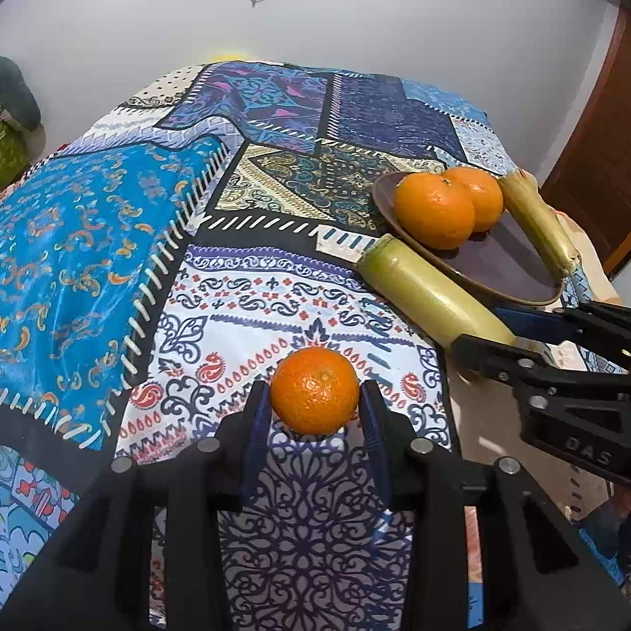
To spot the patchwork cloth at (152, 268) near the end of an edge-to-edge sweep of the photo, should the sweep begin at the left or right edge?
Right.

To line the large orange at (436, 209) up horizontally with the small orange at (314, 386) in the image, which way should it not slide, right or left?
Right.

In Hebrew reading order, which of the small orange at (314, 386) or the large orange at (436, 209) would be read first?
The large orange.

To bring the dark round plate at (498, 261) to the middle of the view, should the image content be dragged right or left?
Left.

